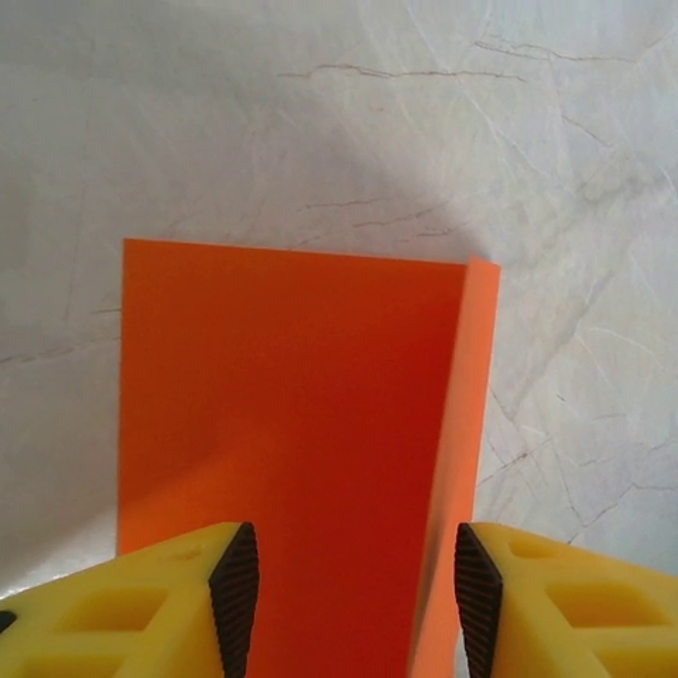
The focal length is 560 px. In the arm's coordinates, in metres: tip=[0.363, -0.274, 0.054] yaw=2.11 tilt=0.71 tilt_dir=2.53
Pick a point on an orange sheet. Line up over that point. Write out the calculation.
Orange sheet: at (284, 375)
Going straight down, the gripper lands at: (264, 488)
Offset right in the image ≈ 0.005 m
Offset up in the image ≈ 0.024 m
Image right, in the arm's axes = (cos(yaw), sin(yaw)) = (cos(2.11), sin(2.11)) = (-0.513, 0.858)
Image up, in the arm's axes = (-sin(yaw), cos(yaw)) = (-0.858, -0.513)
Move = offset right * image right + offset up * image up = 0.005 * (-0.513, 0.858) + 0.024 * (-0.858, -0.513) = (-0.023, -0.008) m
Target = tip + move = (0.363, -0.274) + (-0.023, -0.008) = (0.340, -0.282) m
Distance to move = sqrt((-0.023)^2 + (-0.008)^2) = 0.024 m
Lined up before the move (within 0.02 m)? 0.024 >= 0.02, so no
